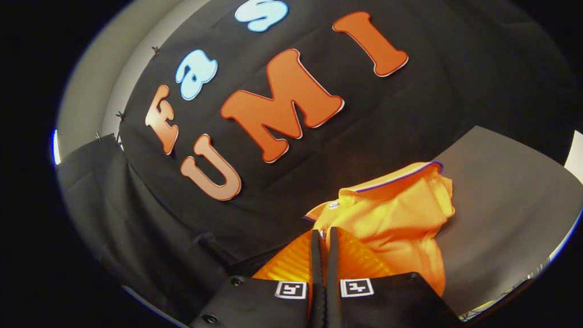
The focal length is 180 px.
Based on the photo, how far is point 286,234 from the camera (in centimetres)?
87.8

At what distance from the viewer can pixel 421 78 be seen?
0.474 metres

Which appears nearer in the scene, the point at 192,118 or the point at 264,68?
the point at 264,68

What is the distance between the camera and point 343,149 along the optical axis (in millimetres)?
647

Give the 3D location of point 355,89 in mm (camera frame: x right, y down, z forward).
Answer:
(210, -292, 549)

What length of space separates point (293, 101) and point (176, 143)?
24.04 inches

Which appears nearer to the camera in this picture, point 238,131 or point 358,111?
point 358,111

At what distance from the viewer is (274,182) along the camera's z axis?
2.453 feet

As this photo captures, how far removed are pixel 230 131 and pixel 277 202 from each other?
15.56 inches

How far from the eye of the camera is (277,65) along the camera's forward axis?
0.552 meters

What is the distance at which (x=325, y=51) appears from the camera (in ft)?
1.658

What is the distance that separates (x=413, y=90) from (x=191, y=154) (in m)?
0.987

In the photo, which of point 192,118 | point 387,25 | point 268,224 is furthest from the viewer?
point 268,224

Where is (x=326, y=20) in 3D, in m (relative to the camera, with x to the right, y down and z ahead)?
(0.094, -0.591, 0.446)

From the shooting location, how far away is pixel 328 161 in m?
0.676

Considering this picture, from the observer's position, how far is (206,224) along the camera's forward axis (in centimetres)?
91.2

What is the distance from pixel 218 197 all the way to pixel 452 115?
1.150 m
